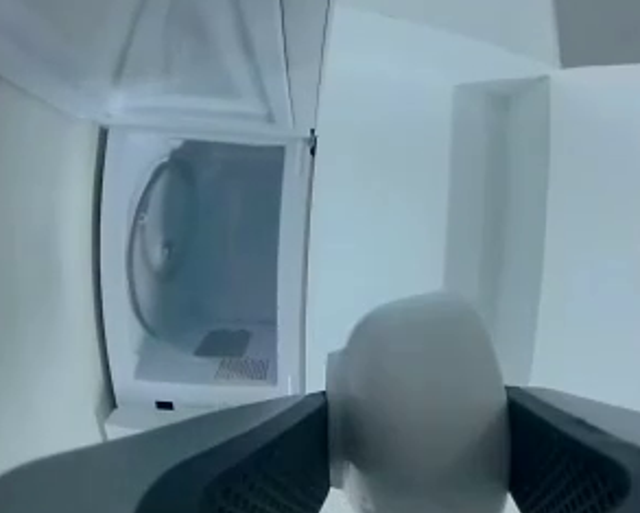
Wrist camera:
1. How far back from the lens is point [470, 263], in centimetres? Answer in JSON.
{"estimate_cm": 68.3}
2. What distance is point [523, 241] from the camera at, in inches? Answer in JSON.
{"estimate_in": 23.5}
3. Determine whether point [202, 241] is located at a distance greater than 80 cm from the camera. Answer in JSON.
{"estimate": false}
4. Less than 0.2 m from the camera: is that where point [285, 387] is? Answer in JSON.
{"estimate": false}
